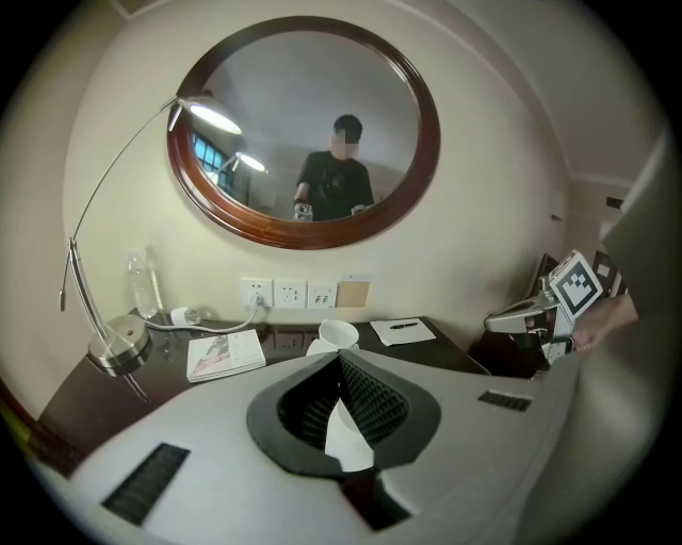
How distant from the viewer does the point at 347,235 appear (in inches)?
16.45

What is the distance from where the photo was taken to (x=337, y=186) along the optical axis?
1.260ft

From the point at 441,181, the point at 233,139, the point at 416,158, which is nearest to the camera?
the point at 233,139

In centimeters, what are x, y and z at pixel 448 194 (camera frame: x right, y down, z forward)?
(39.1, -26.5, 47.2)

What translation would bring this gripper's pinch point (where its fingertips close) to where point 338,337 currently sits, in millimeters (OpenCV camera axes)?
(-6, 107, 243)

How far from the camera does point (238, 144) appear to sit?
0.29 m

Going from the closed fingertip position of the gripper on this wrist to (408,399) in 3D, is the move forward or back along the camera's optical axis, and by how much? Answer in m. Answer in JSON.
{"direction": "back", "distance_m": 0.058}

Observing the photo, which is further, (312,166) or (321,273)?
(321,273)

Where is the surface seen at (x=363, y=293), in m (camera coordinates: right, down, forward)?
(0.086, 0.080, 0.513)

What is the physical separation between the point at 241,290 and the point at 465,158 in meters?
0.90

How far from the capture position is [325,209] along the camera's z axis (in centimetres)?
39.2

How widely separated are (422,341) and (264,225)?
578 millimetres

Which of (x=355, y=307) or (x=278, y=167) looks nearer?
(x=278, y=167)

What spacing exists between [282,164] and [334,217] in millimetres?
185

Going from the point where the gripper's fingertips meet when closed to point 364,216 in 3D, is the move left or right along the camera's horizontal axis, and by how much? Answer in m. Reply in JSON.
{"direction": "right", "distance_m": 0.066}

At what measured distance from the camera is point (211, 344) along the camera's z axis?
1.000ft

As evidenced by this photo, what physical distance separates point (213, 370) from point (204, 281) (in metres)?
0.26

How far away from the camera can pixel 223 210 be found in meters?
0.33

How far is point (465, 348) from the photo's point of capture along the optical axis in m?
0.85

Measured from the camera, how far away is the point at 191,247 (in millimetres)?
347

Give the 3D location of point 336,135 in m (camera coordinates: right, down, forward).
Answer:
(-0.003, -0.341, 0.341)

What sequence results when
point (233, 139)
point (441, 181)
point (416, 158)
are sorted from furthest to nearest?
point (441, 181)
point (416, 158)
point (233, 139)

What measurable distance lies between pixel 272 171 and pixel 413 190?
39.7cm

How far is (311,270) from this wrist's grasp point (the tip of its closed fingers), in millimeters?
353

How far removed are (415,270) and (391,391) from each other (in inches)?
21.14

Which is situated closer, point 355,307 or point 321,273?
point 321,273

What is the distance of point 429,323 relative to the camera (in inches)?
22.11
